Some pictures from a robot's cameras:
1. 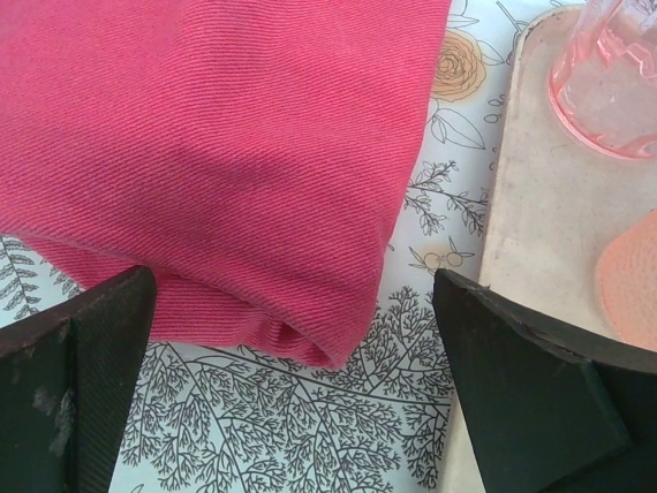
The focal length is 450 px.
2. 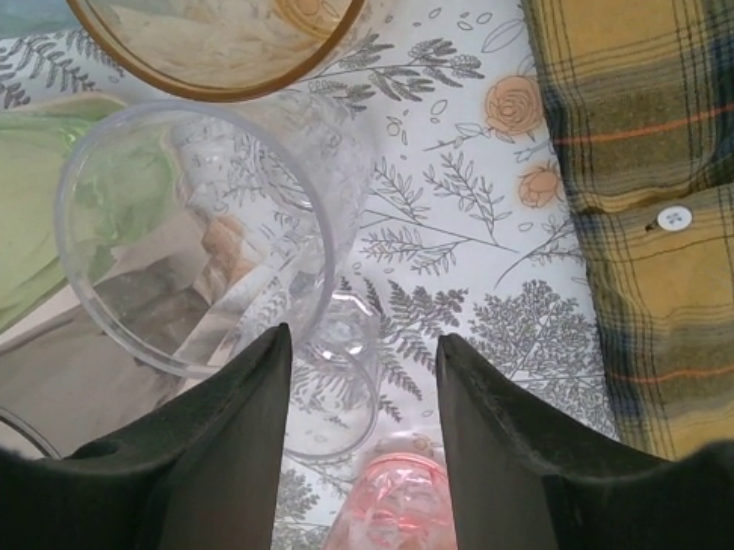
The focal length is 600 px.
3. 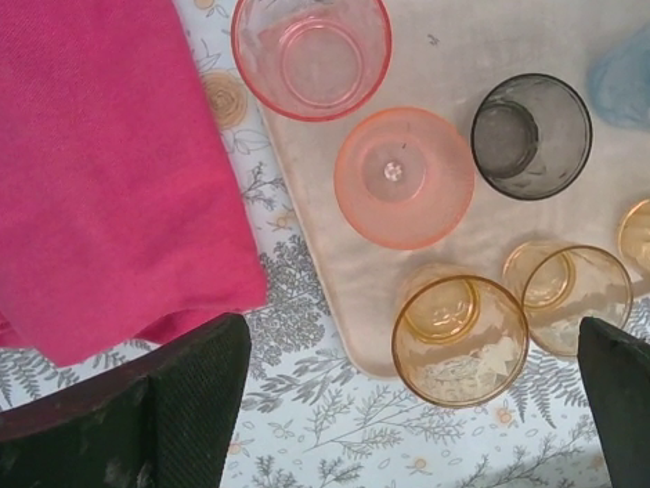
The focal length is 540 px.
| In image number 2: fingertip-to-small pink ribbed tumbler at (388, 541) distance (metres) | 0.169 |
